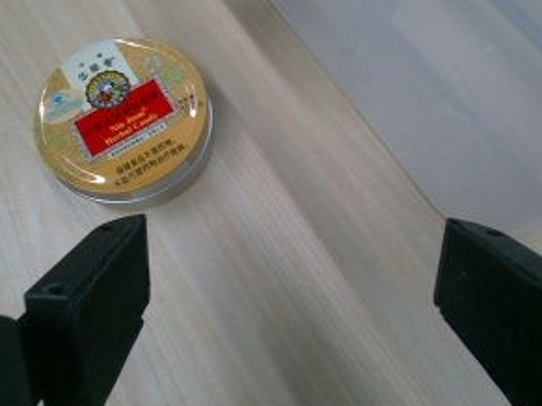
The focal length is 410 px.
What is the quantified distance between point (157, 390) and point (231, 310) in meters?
0.040

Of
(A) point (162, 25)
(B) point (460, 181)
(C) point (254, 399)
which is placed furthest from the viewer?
(A) point (162, 25)

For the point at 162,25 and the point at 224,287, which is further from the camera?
the point at 162,25

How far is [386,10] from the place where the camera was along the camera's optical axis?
0.653 feet

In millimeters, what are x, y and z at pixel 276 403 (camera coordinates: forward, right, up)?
(147, 2, -73)

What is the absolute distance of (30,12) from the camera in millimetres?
202

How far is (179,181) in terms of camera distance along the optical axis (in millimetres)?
159

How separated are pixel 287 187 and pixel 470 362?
0.096m

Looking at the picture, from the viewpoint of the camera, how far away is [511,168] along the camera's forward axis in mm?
174

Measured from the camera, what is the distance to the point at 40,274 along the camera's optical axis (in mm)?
162

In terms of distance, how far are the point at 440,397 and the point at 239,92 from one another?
14.8cm

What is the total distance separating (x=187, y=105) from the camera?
15.8 cm

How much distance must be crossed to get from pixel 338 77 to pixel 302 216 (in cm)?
6.9

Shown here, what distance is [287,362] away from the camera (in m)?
0.152

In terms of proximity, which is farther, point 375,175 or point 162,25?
point 162,25

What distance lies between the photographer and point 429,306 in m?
0.158

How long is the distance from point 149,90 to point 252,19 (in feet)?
0.232

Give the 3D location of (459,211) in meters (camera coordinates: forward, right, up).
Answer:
(0.169, 0.077, -0.003)

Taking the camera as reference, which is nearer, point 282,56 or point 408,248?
point 408,248

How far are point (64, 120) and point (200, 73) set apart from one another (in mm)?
65

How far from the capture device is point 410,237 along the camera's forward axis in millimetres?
166

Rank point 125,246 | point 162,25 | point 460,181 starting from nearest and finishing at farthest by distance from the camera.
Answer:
point 125,246 → point 460,181 → point 162,25

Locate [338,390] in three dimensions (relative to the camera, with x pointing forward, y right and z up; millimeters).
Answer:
(149, 24, -69)
